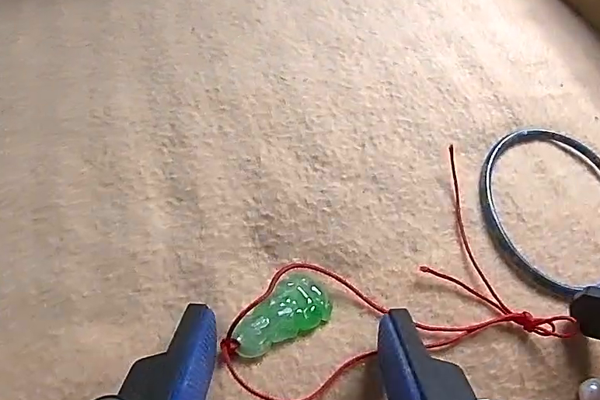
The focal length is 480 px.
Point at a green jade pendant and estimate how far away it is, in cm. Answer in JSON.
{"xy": [284, 318], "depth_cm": 12.5}
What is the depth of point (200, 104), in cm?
15.8
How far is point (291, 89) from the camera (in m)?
0.166
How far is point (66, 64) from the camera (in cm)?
16.1
